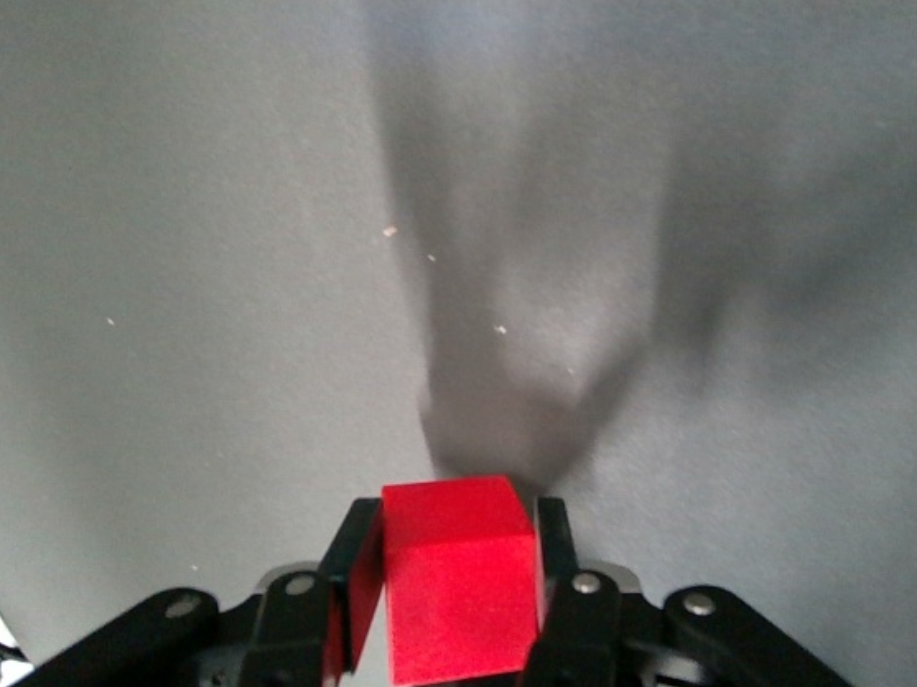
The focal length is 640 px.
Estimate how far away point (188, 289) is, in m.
0.187
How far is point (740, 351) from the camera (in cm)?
14.6
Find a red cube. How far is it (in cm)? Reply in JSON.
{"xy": [458, 537], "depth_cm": 14.5}
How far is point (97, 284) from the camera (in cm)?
19.7
